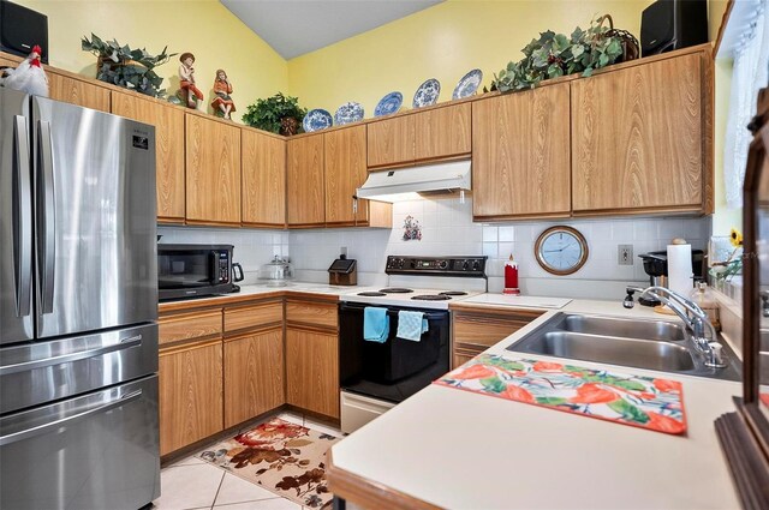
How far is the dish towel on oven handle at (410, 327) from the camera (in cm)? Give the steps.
Edges: (397, 326), (428, 326)
True span ≈ 18.1 cm
Span in the image = 428 − 397 = 31 px
Focal length ≈ 390 px
Depth = focal length × true span ÷ span in the image = 390 × 18.1 ÷ 31 = 227.7 cm
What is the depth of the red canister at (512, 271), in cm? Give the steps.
Edges: (511, 253), (511, 294)
True span ≈ 26.2 cm
Span in the image = 294 − 253 = 41 px
Depth = focal length × true span ÷ span in the image = 390 × 26.2 ÷ 41 = 249.2 cm
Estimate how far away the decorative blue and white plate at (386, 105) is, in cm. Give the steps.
Edges: (375, 107), (403, 100)
True span ≈ 22.1 cm
Span in the image = √((403 − 375)² + (107 − 100)²) = 29 px
Depth = focal length × true span ÷ span in the image = 390 × 22.1 ÷ 29 = 297.2 cm
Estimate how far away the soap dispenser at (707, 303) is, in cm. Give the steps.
Edges: (694, 284), (720, 324)
True span ≈ 18.5 cm
Span in the image = √((720 − 694)² + (324 − 284)²) = 48 px
Depth = focal length × true span ÷ span in the image = 390 × 18.5 ÷ 48 = 150.3 cm
